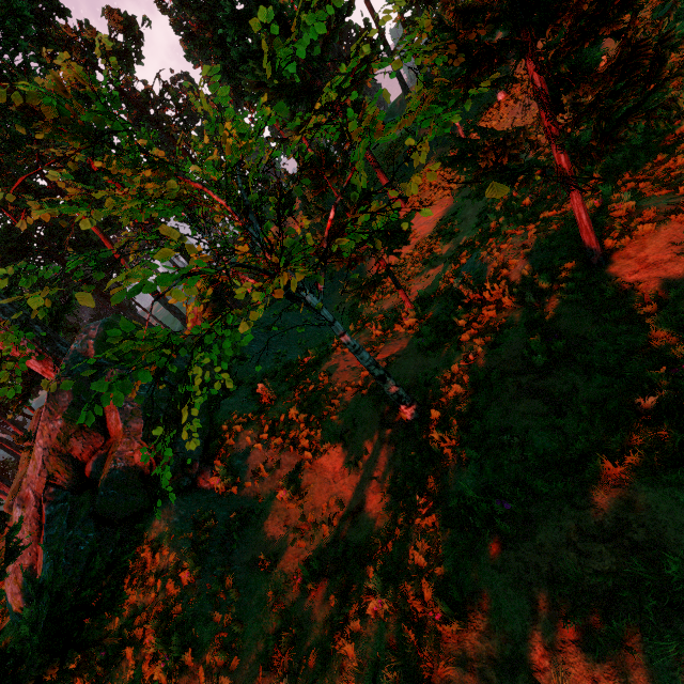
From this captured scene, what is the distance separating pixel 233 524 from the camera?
7914 millimetres

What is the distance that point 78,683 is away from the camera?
6145 millimetres

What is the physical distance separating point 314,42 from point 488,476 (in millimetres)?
23050

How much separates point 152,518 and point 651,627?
917 cm

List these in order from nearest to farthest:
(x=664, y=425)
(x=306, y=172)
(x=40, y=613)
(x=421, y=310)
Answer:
(x=40, y=613), (x=664, y=425), (x=306, y=172), (x=421, y=310)

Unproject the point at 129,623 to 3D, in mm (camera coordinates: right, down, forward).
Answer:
(-4187, 5558, 6750)

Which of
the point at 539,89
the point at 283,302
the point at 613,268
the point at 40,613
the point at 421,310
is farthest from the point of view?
the point at 283,302

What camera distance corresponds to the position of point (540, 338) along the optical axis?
565 cm

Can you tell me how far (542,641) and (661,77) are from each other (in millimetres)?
6318

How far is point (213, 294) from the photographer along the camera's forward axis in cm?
1811

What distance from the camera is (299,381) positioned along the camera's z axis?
1118 centimetres

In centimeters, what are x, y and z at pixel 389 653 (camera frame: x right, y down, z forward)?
(57, 371, 407)

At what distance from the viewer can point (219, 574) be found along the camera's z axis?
22.7 ft

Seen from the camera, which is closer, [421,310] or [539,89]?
[539,89]

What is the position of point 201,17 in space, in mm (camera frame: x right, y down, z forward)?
(-14563, -33610, 35438)

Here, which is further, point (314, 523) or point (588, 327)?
point (314, 523)

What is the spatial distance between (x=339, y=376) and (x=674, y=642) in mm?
8429

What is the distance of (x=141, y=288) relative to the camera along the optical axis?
3.33m

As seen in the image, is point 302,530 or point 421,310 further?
point 421,310

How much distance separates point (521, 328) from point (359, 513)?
4.72m

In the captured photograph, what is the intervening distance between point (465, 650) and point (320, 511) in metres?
3.98

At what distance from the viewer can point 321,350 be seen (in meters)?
13.0

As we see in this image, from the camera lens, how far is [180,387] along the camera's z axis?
13.4 ft
